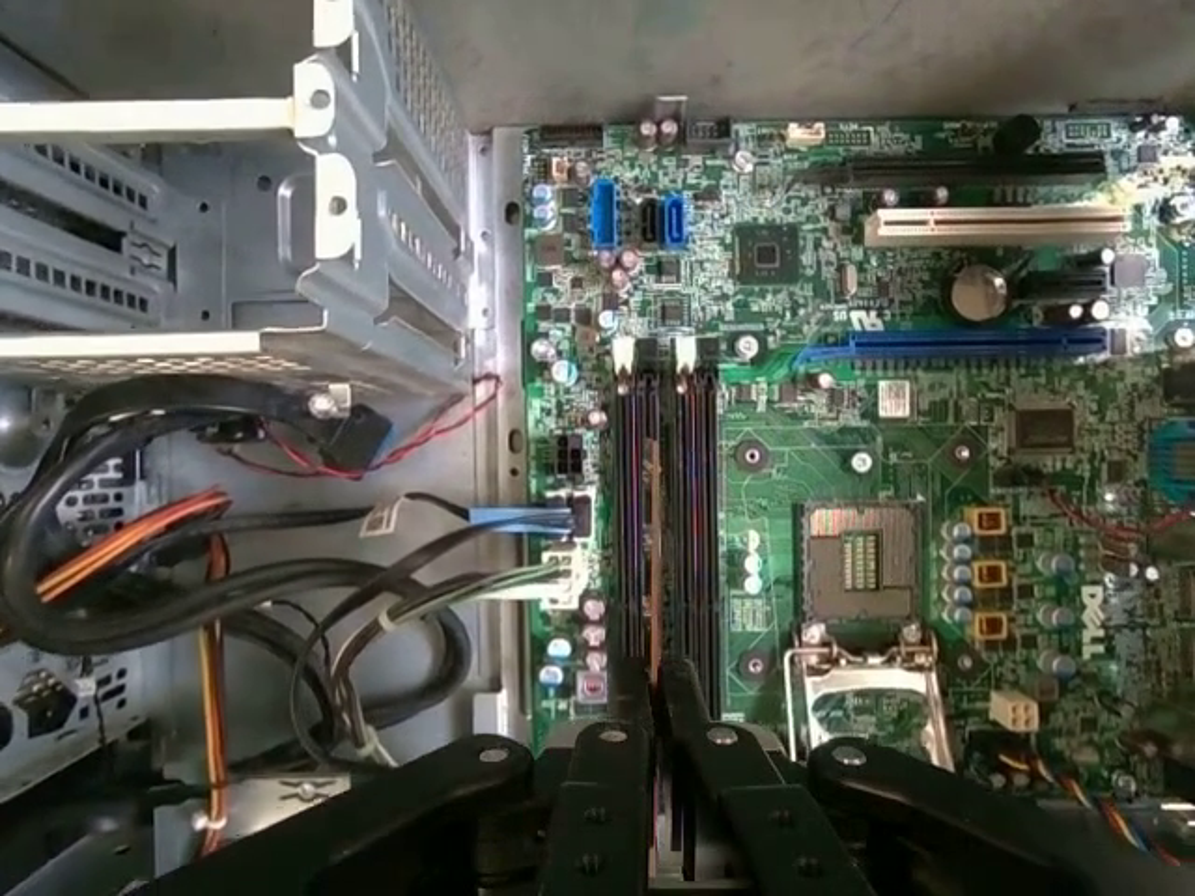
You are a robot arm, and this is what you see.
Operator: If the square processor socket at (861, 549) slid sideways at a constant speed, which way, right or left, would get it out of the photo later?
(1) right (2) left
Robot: 2
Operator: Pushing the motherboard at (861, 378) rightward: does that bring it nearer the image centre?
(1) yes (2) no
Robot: 2
